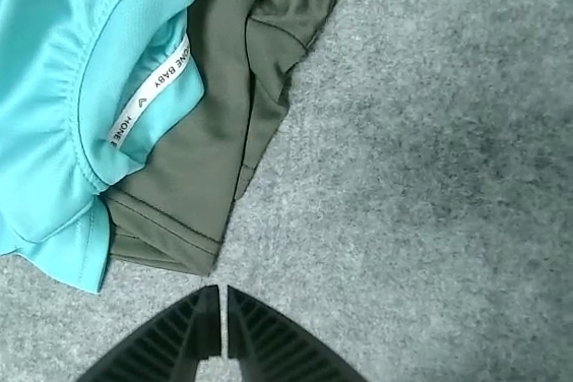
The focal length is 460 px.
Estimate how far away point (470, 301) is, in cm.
22.1
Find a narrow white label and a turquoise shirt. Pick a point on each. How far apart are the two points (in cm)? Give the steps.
Narrow white label: at (148, 89), depth ≈ 22.3 cm
Turquoise shirt: at (46, 109), depth ≈ 21.0 cm
Offset across the image ≈ 4.6 cm
Depth offset = 22.3 − 21.0 = 1.3 cm
Straight-line distance = √(offset across the image² + depth offset²) = √(4.6² + 1.3²) = 4.8 cm
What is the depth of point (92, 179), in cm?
21.9
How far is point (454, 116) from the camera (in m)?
0.22
